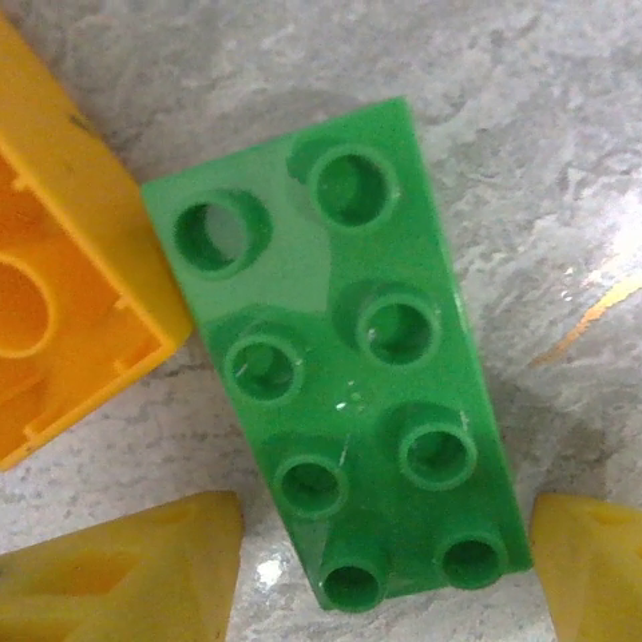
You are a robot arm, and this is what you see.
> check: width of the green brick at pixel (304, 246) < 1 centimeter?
No.
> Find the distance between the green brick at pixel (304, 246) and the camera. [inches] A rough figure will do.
I'd estimate 2 inches.
